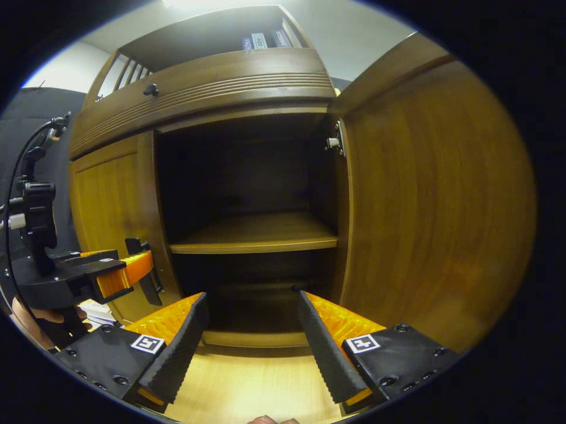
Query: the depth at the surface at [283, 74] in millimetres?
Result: ~190 millimeters.
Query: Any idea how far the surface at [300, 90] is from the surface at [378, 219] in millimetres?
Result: ~193 millimeters.
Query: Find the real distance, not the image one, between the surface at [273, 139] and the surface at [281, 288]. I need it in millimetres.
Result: ~438 millimeters.
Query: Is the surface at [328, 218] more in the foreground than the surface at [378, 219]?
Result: No.
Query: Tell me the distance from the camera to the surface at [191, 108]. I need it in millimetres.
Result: ~188 millimeters.
